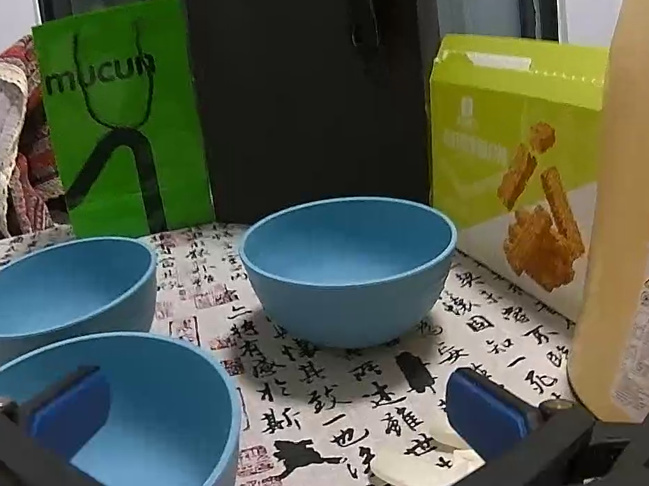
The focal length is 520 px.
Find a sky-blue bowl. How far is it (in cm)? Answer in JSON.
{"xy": [315, 266], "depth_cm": 43.6}
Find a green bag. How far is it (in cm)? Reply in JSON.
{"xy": [117, 84], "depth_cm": 55.6}
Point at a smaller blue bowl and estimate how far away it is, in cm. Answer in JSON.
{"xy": [75, 288], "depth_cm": 42.3}
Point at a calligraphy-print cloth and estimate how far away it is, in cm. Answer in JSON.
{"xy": [319, 411], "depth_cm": 31.0}
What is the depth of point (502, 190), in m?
0.400
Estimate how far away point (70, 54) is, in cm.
53.2
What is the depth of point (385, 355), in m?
0.353
